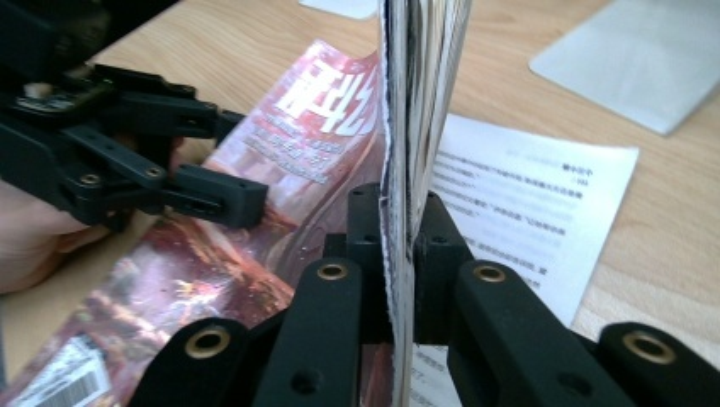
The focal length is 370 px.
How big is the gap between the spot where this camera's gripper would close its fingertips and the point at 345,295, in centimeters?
5.0

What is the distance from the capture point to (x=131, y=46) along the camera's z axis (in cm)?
38.3

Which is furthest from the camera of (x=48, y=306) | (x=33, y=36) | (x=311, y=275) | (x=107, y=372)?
(x=48, y=306)

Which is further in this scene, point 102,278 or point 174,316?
point 102,278

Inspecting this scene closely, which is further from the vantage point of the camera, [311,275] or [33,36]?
[33,36]

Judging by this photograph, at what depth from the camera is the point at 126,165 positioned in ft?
0.506

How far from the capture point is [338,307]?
61mm

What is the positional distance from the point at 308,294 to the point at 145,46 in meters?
0.414

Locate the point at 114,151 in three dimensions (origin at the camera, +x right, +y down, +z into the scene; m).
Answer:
(-0.106, -0.022, 0.158)

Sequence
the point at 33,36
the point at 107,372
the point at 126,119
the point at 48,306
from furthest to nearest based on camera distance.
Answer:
the point at 48,306, the point at 126,119, the point at 107,372, the point at 33,36

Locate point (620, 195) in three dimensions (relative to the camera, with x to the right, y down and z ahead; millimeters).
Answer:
(115, -3, 161)

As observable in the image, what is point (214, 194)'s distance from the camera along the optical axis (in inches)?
6.56

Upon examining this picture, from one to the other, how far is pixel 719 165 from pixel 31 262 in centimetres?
34.2

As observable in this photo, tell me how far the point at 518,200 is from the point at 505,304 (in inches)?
4.77

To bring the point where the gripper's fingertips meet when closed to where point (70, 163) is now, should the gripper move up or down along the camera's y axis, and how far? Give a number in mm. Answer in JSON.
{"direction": "up", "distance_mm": 23}

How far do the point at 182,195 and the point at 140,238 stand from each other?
0.065 meters

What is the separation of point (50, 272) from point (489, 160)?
268 millimetres

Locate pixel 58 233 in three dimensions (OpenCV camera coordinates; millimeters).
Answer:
(-157, 16, 191)

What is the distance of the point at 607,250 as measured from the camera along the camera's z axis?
0.150 meters

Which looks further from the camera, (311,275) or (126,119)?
(126,119)

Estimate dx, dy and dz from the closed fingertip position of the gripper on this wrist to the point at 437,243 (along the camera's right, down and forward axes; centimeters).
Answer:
(0.7, 0.2, -3.5)

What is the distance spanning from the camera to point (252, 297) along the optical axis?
17.3 cm

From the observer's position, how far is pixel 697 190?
0.504 ft

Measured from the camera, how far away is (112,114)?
18.7 centimetres

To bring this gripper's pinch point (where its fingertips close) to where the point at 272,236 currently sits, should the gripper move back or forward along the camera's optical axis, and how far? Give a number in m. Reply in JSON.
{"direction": "forward", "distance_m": 0.064}

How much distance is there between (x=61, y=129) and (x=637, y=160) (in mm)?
256

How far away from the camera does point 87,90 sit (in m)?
0.180
